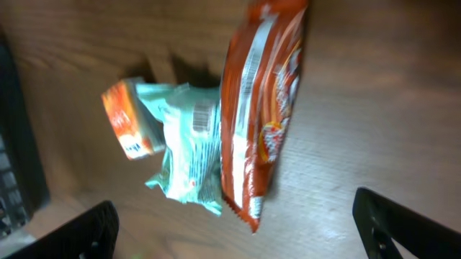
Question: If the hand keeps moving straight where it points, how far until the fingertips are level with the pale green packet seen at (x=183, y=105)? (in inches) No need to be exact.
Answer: Looks like 4 inches.

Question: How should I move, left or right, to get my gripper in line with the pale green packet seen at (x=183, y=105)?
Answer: left

